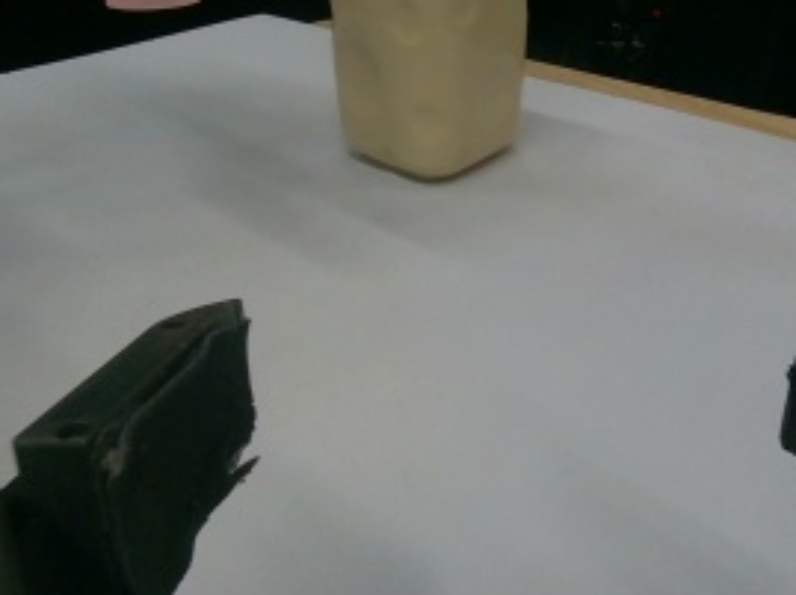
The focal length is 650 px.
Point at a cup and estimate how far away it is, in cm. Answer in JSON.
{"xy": [427, 1], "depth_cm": 28.7}
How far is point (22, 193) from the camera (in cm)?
34.0
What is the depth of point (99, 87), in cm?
47.7
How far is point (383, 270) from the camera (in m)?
0.279
